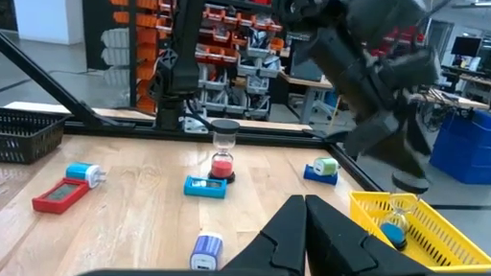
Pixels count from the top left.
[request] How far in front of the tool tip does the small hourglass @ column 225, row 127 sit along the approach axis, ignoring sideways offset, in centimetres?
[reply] 39.1 centimetres forward.
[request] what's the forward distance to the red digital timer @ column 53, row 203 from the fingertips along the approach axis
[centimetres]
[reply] 23.8 centimetres from the fingertips.
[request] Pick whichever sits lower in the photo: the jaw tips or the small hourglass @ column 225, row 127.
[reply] The jaw tips are lower in the photo.
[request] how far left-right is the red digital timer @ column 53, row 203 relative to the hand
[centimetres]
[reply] Something like 28.3 centimetres left.
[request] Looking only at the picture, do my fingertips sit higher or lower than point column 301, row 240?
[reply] The fingertips are higher in the picture.
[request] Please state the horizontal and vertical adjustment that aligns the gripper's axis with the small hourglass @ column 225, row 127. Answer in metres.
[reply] Go 0.088 metres left and 0.084 metres down.
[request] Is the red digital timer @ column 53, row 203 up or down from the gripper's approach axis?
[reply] It's down in the gripper's frame.
